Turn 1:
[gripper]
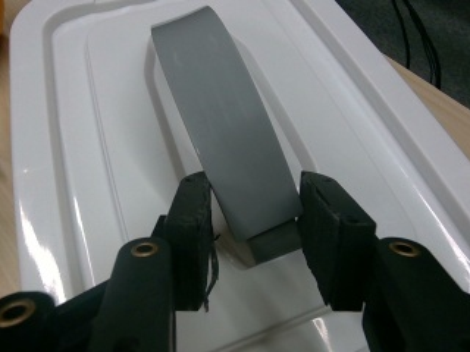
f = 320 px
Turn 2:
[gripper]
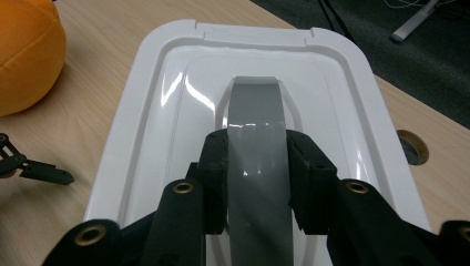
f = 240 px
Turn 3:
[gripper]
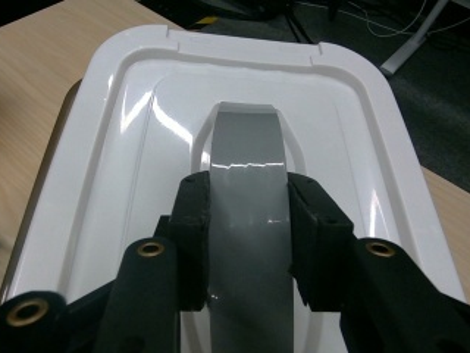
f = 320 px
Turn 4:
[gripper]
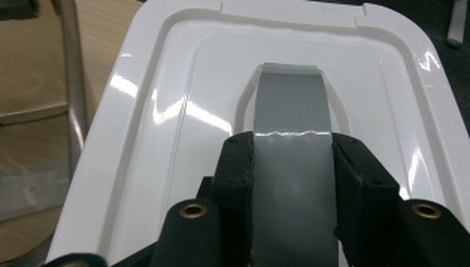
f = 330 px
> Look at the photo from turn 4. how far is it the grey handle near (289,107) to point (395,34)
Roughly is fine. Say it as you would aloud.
Seventeen centimetres.
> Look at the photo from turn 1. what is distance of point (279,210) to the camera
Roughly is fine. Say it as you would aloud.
Ten centimetres.
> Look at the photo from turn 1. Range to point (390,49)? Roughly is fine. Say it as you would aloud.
One hundred twenty-eight centimetres.
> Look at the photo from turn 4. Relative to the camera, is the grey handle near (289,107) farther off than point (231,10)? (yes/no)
No.
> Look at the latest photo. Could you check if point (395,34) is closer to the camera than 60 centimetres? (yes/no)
Yes.
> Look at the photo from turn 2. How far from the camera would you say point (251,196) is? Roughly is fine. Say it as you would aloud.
Nine centimetres.
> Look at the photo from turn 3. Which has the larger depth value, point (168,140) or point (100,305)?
Point (168,140).
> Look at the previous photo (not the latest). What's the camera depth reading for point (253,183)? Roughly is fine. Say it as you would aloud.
Ten centimetres.
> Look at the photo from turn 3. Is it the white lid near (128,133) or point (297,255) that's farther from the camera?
The white lid near (128,133).
